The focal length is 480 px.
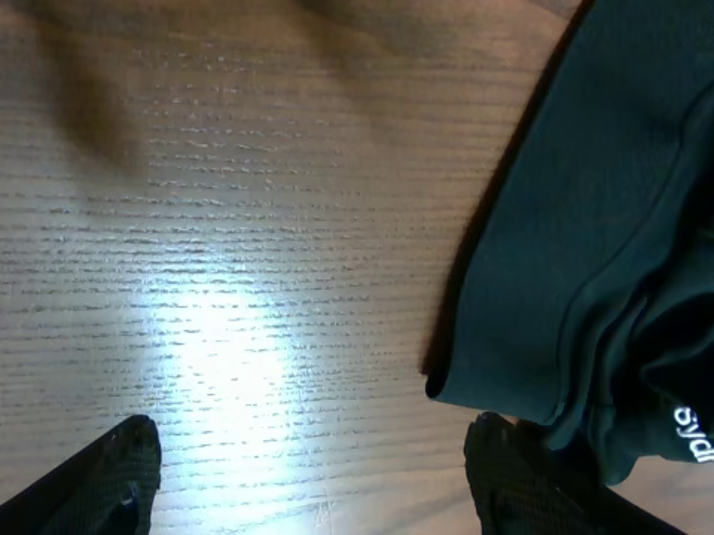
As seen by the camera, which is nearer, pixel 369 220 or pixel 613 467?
pixel 369 220

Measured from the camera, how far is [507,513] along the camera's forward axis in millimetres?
82

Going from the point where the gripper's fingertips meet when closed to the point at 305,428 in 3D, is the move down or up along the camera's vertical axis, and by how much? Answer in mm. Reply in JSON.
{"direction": "down", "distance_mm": 30}

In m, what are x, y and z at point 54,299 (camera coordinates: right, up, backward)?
(-0.090, -0.010, -0.136)

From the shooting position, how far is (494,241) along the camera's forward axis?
17.6 centimetres

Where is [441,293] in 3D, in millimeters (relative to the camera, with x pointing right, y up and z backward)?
(31, -10, -185)

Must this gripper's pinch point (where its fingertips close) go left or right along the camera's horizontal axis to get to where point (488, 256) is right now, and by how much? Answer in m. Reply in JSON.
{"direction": "right", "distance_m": 0.056}

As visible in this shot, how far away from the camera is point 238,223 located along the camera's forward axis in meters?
0.146

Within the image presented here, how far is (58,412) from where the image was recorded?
0.497 ft

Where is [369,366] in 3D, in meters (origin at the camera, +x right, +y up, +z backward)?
(0.004, -0.038, -0.188)

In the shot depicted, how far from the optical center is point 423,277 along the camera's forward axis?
179 millimetres

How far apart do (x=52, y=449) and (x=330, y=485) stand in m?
0.112

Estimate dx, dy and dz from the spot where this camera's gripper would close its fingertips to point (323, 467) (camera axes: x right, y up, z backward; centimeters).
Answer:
(-0.5, -5.1, -10.9)

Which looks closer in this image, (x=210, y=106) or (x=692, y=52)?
(x=210, y=106)

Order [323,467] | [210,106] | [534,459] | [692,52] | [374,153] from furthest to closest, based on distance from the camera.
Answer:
[323,467] → [692,52] → [374,153] → [210,106] → [534,459]

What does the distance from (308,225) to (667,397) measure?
16.3cm

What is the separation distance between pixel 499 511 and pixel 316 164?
10.3 centimetres

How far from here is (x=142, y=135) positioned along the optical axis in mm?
126

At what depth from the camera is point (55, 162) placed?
121mm

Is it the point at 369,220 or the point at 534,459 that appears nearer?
the point at 534,459

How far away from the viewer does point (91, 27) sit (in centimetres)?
11.2

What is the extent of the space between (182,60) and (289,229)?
57 millimetres

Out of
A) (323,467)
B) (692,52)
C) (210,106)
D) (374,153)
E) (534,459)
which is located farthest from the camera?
(323,467)

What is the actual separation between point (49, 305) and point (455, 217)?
0.439 ft

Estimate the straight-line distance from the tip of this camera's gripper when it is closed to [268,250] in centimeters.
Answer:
7.3

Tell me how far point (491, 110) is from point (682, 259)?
4.13 inches

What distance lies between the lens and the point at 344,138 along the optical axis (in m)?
0.146
